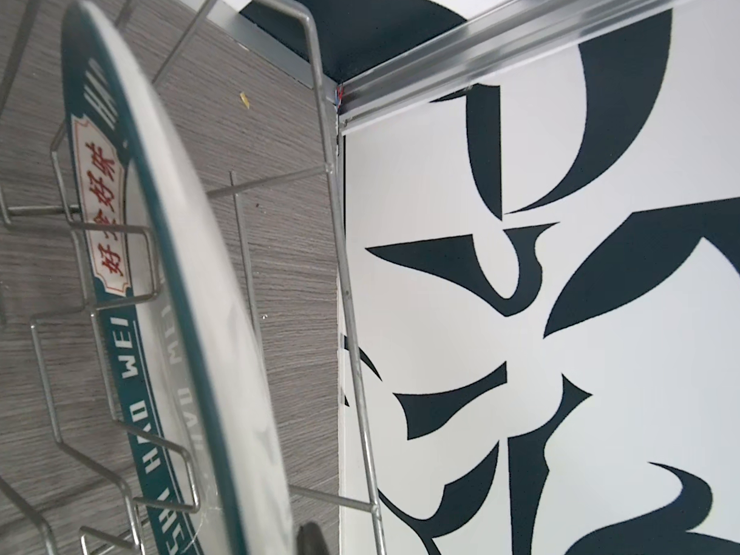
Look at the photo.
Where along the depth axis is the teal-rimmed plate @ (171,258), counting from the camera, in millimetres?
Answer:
61 millimetres.
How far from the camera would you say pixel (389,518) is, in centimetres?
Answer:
41.0 centimetres.
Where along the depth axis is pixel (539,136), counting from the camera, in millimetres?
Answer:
373 millimetres.
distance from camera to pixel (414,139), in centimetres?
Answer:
43.0 centimetres.
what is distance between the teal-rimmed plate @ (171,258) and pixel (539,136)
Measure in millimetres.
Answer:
366 millimetres.
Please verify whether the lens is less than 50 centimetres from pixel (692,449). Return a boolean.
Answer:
True
